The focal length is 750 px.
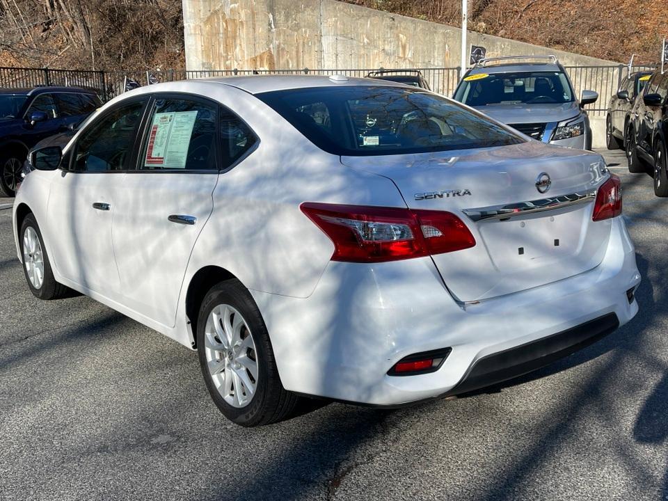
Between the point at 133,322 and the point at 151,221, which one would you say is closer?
the point at 151,221

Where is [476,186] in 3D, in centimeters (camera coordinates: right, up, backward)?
(61, 27, -319)

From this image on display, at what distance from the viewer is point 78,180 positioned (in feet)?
16.1

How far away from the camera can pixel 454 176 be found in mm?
3188

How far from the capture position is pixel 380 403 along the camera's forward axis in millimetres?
3090

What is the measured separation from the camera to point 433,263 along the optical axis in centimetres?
305

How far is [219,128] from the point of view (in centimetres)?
391

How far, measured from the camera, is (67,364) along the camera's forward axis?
15.3 ft

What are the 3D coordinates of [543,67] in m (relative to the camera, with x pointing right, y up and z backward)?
(3.27, 2.86, -11.70)

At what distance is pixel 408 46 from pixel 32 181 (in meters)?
19.3

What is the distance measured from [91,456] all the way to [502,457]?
1.88 meters

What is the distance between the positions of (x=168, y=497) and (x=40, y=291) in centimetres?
328

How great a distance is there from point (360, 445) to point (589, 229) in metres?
1.50

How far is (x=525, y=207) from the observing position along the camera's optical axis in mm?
3291

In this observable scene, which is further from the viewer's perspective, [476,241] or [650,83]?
[650,83]

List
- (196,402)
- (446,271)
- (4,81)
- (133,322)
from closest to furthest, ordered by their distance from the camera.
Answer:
(446,271) → (196,402) → (133,322) → (4,81)

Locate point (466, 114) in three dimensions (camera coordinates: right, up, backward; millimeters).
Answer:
(788, 808, -4461)

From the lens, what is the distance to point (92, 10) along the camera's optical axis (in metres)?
31.3

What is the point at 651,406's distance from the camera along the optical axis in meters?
3.85

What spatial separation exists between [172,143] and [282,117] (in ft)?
2.74

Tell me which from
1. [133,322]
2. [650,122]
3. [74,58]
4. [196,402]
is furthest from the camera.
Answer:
[74,58]

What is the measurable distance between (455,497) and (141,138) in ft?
8.86

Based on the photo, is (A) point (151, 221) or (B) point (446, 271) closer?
(B) point (446, 271)
